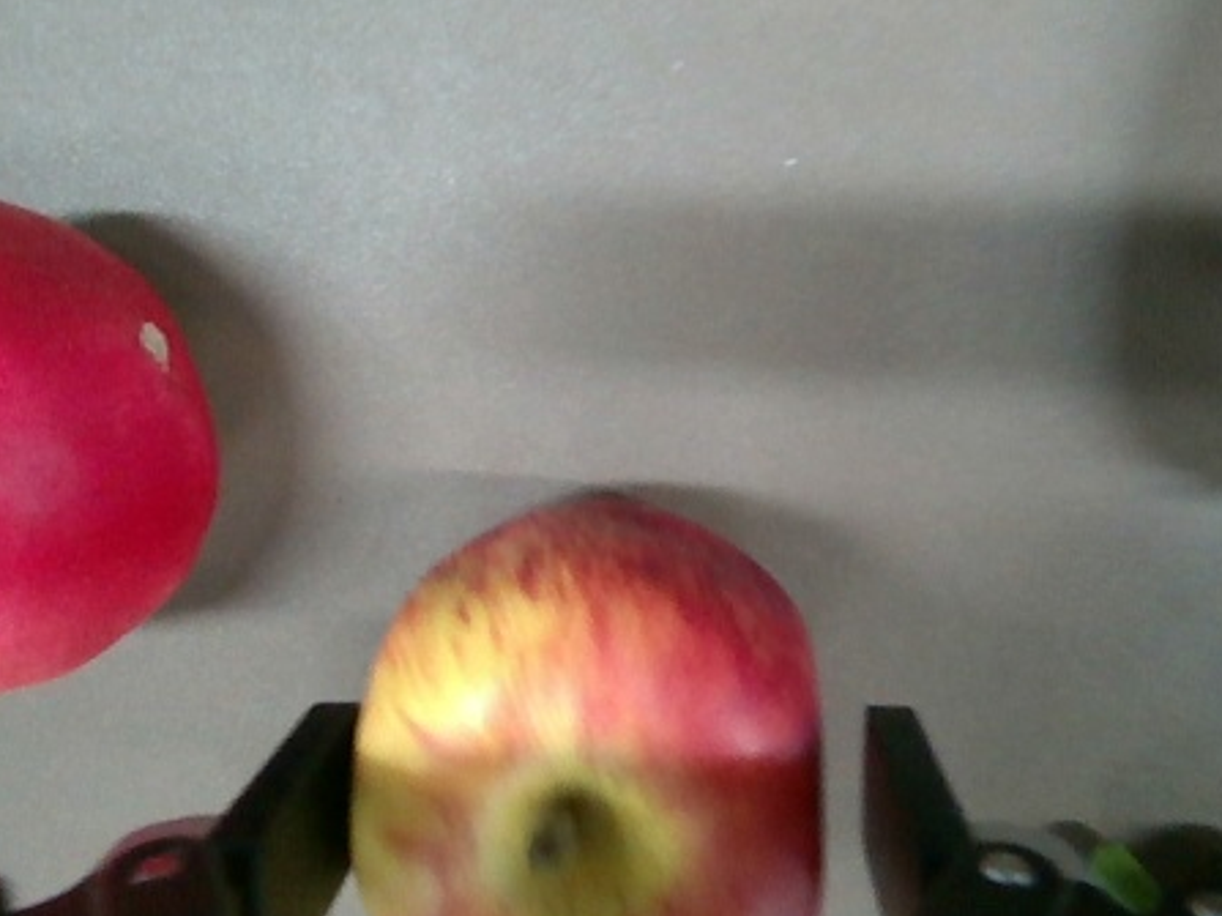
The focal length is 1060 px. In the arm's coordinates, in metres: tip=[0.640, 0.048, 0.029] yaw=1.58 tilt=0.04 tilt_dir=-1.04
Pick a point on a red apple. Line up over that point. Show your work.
Red apple: at (9, 466)
Going straight down, the gripper lands at: (612, 784)
Gap right in the picture ≈ -0.072 m
Gap up in the picture ≈ 0.057 m
Picture right, in the arm's axes = (cos(yaw), sin(yaw)) = (cos(1.58), sin(1.58)) = (-0.009, 1.000)
Picture up, in the arm's axes = (-sin(yaw), cos(yaw)) = (-1.000, -0.009)
Move = gap right × picture right + gap up × picture up = -0.072 × (-0.009, 1.000) + 0.057 × (-1.000, -0.009) = (-0.056, -0.073) m
Target = tip + move = (0.640, 0.048) + (-0.056, -0.073) = (0.584, -0.025) m
Distance to move = √((-0.056)² + (-0.073)²) = 0.092 m
Already lined up (within 0.02 m)? 0.092 ≥ 0.02, so no
